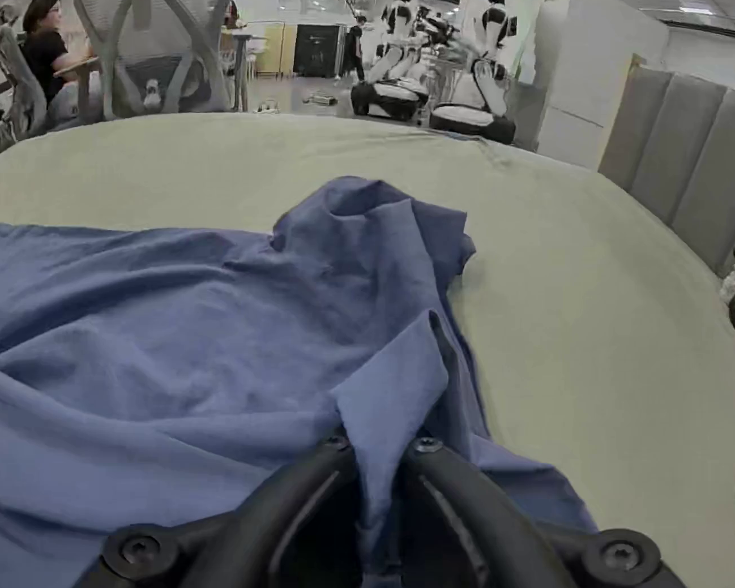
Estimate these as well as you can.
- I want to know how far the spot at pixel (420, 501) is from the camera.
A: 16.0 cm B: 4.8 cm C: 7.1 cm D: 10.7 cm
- C
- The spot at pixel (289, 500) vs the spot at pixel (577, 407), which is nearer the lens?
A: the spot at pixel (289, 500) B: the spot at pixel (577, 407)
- A
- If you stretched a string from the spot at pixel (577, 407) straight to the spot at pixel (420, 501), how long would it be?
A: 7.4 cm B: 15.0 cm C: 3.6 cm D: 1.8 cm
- B
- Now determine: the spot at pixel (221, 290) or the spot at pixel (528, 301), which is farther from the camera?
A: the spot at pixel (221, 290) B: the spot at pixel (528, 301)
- B
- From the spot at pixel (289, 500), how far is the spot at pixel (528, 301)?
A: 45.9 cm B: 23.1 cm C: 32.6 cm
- B
